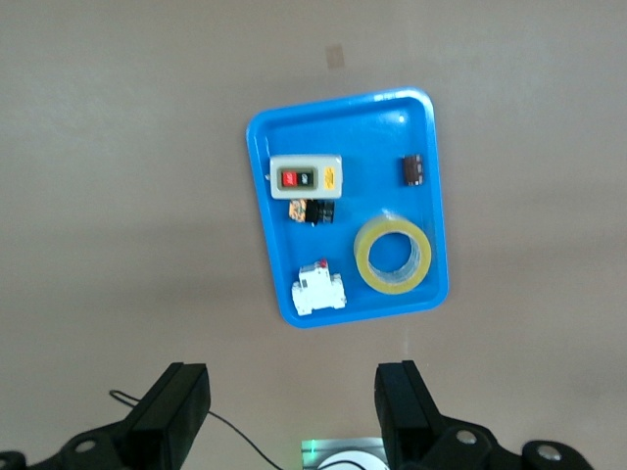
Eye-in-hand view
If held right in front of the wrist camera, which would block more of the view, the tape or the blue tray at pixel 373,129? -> the blue tray
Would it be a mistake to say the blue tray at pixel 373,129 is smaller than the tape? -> yes
